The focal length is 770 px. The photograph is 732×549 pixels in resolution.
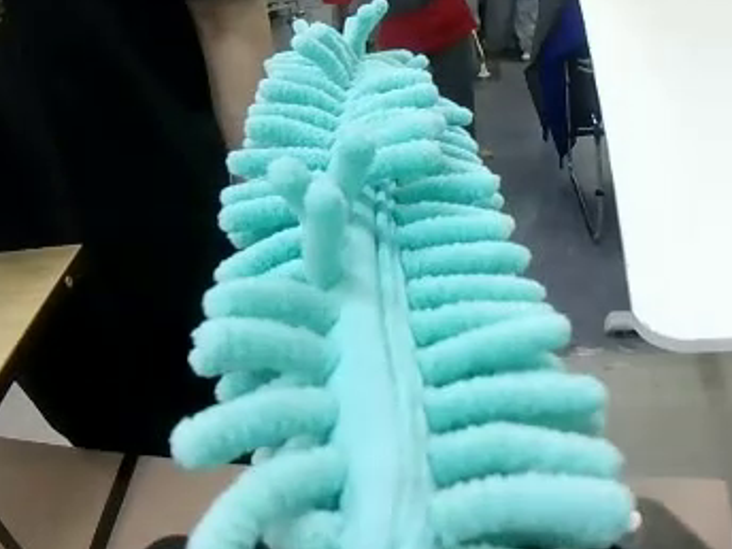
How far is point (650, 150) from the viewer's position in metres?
0.824

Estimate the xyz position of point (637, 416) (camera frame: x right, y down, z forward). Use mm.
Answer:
(584, 310, 1572)

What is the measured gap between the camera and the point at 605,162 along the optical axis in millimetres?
2359

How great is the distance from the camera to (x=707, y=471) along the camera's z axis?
1.405 metres

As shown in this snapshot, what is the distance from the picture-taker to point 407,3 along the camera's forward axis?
2.260 m

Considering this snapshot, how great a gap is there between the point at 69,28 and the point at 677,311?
1.756 ft

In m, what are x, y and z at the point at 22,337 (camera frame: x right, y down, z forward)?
(-0.204, 0.039, 0.424)

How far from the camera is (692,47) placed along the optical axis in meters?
1.074

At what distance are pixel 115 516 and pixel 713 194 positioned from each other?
2.061 ft

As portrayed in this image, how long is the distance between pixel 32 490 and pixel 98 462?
0.191ft

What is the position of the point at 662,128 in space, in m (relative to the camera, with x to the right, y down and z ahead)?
(0.359, -0.172, 0.869)

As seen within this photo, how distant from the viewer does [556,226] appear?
2.237 metres

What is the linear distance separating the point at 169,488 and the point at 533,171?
2175 mm

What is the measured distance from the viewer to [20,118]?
57.0 centimetres

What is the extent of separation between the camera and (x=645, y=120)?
890 millimetres

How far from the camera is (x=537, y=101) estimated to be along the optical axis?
230.8 cm
